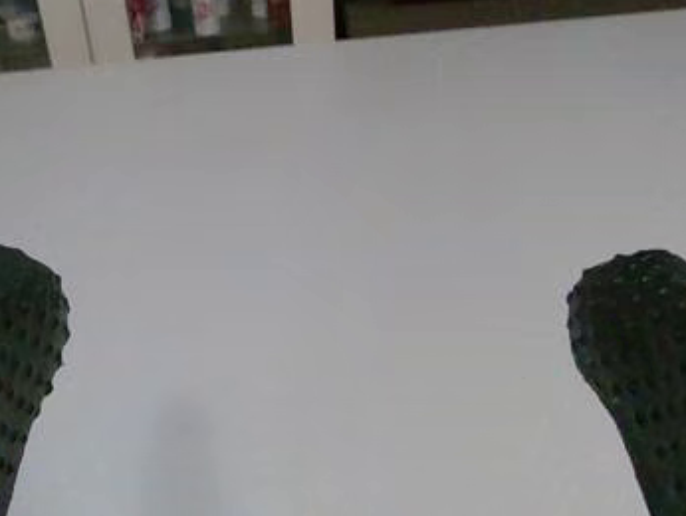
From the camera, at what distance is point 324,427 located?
0.270 metres

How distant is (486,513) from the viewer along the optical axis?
9.32 inches

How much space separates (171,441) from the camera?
268 mm

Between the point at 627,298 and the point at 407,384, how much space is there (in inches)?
7.56

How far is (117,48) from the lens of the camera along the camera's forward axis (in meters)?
1.111

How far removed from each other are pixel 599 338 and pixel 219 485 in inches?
6.75

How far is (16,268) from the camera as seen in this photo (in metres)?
0.091

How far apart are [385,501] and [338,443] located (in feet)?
0.091

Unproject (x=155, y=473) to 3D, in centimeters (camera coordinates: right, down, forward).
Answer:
(-6.0, 6.9, 25.6)

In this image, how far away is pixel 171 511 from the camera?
0.242 meters

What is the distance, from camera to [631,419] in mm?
99

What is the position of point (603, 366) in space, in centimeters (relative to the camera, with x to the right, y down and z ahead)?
(3.3, 1.4, 10.6)

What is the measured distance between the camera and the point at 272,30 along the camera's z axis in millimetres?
1163

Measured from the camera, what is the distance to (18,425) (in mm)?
87

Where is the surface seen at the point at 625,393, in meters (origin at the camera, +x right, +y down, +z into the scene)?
(0.033, 0.016, 0.100)
